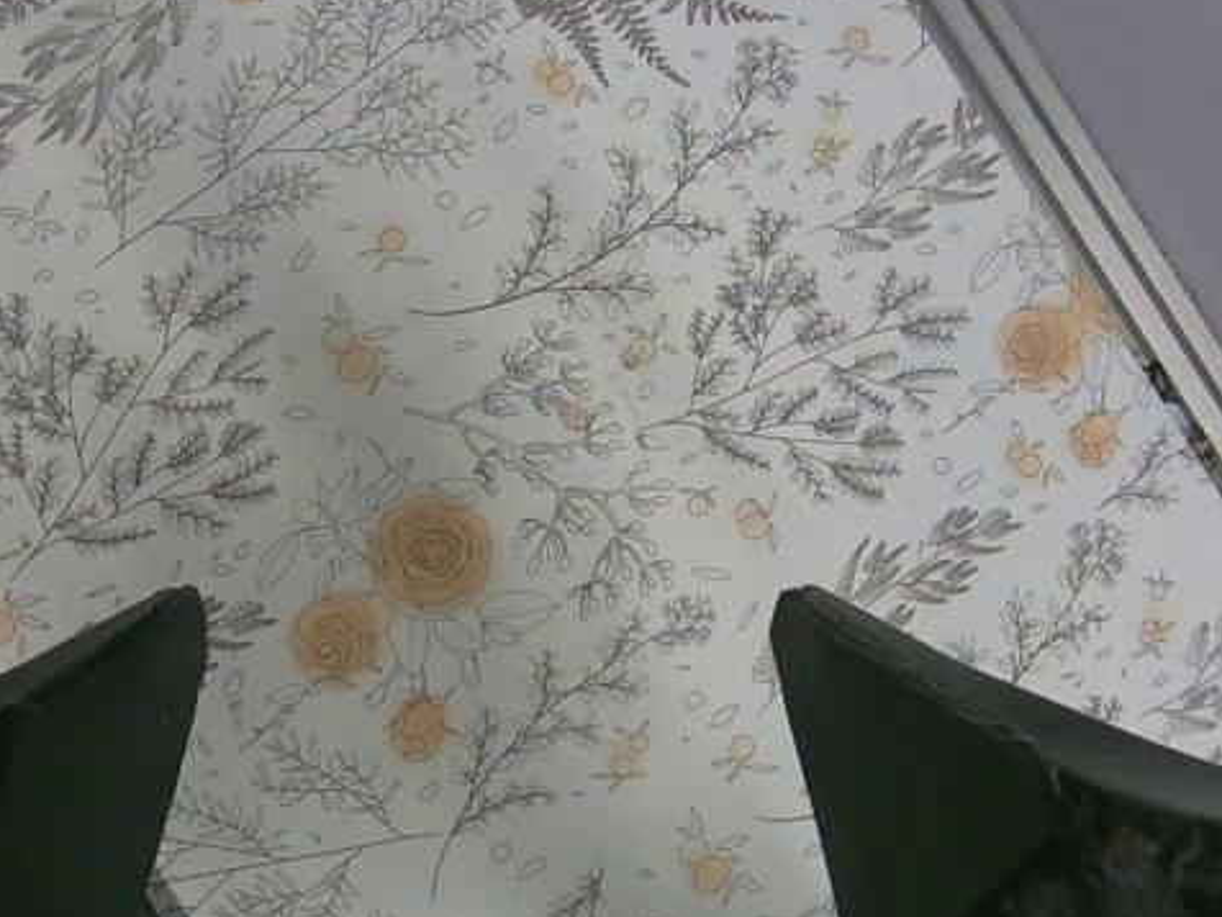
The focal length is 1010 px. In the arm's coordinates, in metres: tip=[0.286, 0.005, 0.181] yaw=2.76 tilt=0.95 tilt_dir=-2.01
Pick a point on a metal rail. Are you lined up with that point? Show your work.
Metal rail: pixel (1105, 247)
Going straight down, the gripper lands at: (452, 585)
Gap right in the image: about 0.243 m
Gap up in the image: about 0.124 m
Image right, in the arm's axes = (cos(yaw), sin(yaw)) = (cos(2.76), sin(2.76)) = (-0.928, 0.372)
Image up, in the arm's axes = (-sin(yaw), cos(yaw)) = (-0.372, -0.928)
Move = gap right * image right + gap up * image up = 0.243 * (-0.928, 0.372) + 0.124 * (-0.372, -0.928) = (-0.272, -0.025) m
New position = tip + move = (0.286, 0.005) + (-0.272, -0.025) = (0.014, -0.020) m
Length of the move = sqrt((-0.272)^2 + (-0.025)^2) = 0.273 m
Lined up (within 0.02 m)? 0.273 >= 0.02, so no
